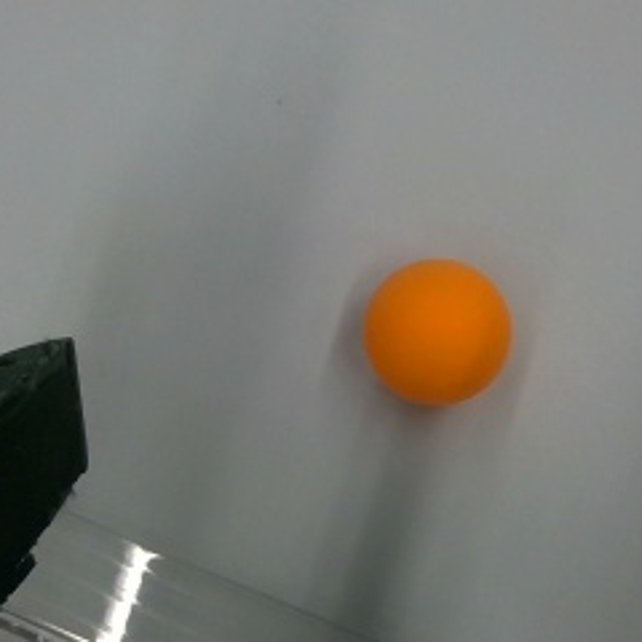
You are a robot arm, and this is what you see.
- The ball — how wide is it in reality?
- 1.6 inches, roughly.
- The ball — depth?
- The ball sits about 5.9 inches away.
